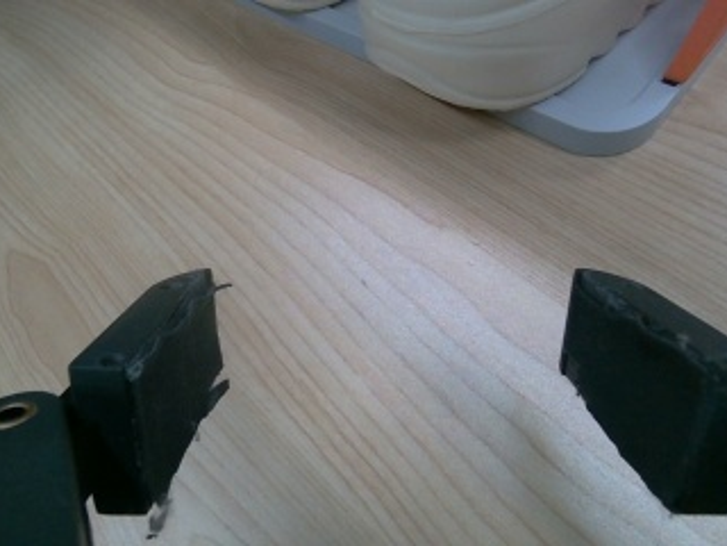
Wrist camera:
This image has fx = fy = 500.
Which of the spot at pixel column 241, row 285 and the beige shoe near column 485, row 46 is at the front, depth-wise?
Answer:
Of the spot at pixel column 241, row 285 and the beige shoe near column 485, row 46, nearest the camera position is the beige shoe near column 485, row 46.
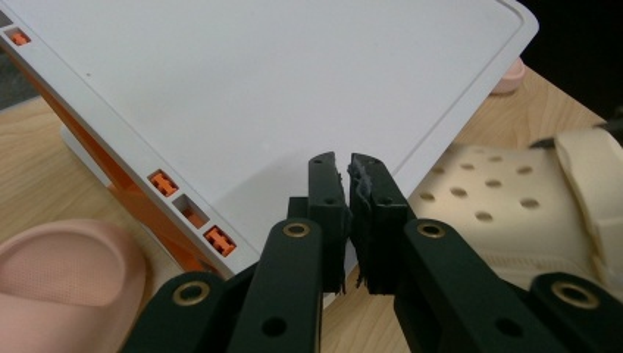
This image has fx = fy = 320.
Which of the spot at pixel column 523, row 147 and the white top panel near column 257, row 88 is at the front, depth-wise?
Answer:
Of the spot at pixel column 523, row 147 and the white top panel near column 257, row 88, nearest the camera position is the white top panel near column 257, row 88.
